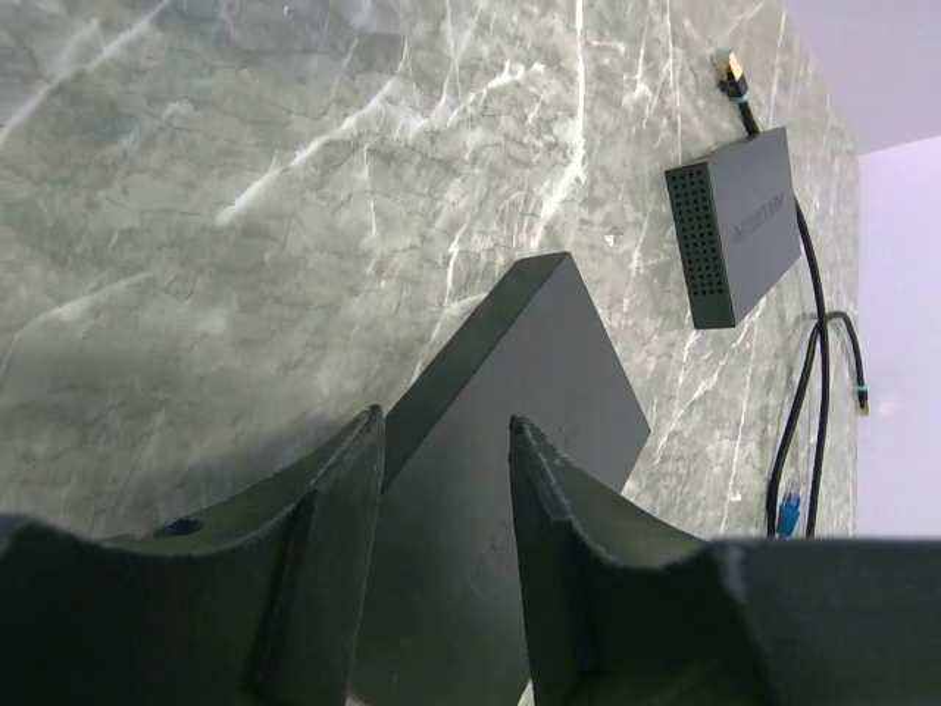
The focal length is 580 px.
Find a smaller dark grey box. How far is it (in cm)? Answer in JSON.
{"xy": [730, 197], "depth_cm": 34.0}
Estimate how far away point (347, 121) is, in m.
0.178
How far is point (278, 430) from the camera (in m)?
0.161
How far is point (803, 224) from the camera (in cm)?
52.5
